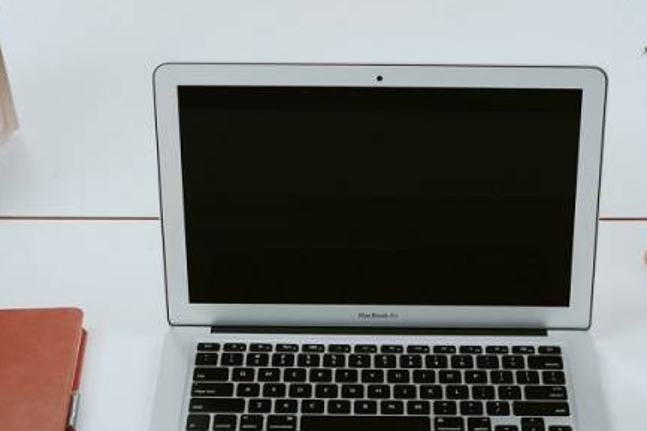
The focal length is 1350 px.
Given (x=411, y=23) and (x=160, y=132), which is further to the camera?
(x=411, y=23)

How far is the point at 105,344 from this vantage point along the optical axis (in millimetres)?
1111

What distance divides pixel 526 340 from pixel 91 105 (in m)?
0.63

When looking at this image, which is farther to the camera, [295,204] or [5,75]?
[5,75]

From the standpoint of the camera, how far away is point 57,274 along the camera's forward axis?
3.95 feet

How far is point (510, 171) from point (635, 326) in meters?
0.19

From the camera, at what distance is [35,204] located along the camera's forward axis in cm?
131

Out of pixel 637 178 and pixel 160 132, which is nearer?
pixel 160 132

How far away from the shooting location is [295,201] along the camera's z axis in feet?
3.51

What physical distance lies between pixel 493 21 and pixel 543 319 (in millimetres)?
639

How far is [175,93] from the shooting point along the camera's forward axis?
105 cm

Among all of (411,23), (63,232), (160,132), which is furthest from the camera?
(411,23)

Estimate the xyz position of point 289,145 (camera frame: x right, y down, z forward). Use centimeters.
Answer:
(-3, -5, 106)

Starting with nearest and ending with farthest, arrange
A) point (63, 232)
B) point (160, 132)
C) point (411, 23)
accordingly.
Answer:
point (160, 132), point (63, 232), point (411, 23)

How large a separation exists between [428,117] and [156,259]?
0.31 m

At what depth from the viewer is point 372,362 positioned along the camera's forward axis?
104 cm

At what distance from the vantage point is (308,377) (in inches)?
40.8

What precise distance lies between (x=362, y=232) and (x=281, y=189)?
0.24 ft

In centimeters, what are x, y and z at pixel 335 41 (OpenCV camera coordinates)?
(1, -21, 159)

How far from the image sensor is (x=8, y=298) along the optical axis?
3.85 ft

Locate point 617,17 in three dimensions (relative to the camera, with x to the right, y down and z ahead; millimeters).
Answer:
(360, -242, 1640)

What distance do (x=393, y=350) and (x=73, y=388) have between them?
0.25 meters

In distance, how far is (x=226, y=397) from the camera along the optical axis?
102 centimetres
